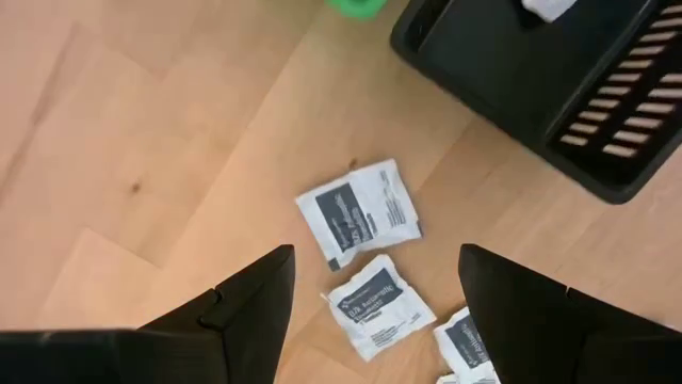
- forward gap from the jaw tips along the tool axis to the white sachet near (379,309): 7 cm
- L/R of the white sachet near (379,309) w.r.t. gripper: Right
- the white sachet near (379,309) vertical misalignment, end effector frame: Down by 8 cm
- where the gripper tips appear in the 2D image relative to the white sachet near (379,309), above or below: Above
